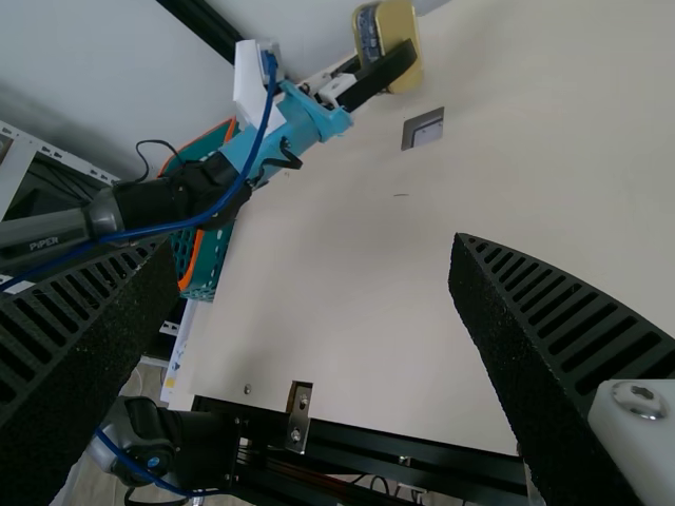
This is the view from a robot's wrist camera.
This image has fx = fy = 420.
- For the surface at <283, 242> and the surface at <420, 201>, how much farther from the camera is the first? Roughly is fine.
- Approximately 0.15 m.
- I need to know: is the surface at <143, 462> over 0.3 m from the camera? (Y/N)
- Y.
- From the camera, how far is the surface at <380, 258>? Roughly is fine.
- Approximately 0.52 m.
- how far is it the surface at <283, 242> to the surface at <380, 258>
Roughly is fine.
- Approximately 0.20 m.
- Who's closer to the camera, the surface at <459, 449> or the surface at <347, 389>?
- The surface at <459, 449>.
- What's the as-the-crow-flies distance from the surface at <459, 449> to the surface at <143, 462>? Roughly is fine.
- Approximately 0.35 m.
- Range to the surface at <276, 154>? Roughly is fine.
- Approximately 0.42 m.
